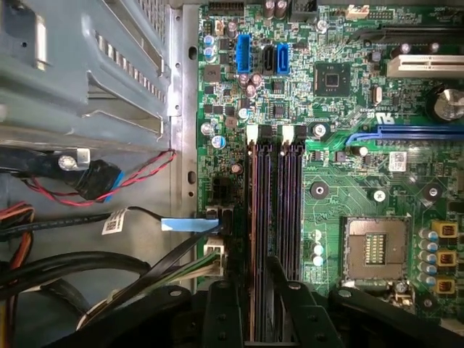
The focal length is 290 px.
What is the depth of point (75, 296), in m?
0.17
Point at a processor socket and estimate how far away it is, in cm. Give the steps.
Location: (378, 251)
Edges: (344, 248), (406, 249)
Apparent size = sqrt((406 - 344)^2 + (249 - 248)^2) = 62 px
Real size: about 4.2 cm
Depth = focal length * real size / apparent size = 290 * 4.2 / 62 = 19.6 cm
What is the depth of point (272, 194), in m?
0.18
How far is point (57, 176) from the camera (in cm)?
13.0
